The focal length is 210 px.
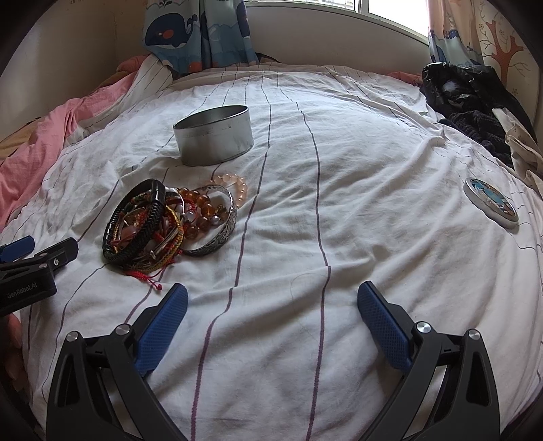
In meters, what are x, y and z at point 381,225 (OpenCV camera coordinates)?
(0.083, -0.002, 0.144)

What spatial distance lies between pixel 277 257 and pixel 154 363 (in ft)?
0.314

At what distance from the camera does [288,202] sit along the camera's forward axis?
0.171 meters

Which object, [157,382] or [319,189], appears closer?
[157,382]

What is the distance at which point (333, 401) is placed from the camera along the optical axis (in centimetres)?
6.8

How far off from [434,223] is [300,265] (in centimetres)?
11.8

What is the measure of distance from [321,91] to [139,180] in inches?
24.60

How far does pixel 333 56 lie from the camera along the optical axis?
76.8 cm

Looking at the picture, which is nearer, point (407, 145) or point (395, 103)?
point (407, 145)

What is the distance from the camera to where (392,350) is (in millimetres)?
66

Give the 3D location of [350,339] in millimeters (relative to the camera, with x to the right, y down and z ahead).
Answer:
(39, 56, 89)

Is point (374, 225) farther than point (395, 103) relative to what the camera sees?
No

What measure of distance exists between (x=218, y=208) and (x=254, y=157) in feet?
0.279

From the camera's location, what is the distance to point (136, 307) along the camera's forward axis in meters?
0.092

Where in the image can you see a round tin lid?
(492,203)

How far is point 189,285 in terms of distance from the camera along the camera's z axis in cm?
11.8

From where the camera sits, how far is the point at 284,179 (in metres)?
0.189

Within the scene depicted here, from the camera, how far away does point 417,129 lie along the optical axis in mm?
366
